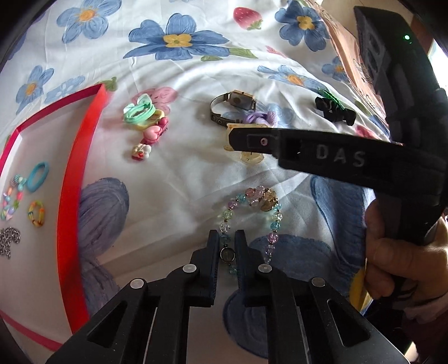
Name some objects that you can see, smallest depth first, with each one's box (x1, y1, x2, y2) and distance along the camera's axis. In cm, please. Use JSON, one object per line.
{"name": "beaded bracelet", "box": [220, 186, 283, 274], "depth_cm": 13.6}
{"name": "pink hair clip", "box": [141, 117, 169, 145], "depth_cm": 15.3}
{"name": "mint green hair tie", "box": [123, 94, 156, 124], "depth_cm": 18.1}
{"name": "black wristwatch", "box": [210, 90, 256, 127], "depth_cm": 20.5}
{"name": "black hair clip", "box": [315, 89, 357, 126], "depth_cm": 23.5}

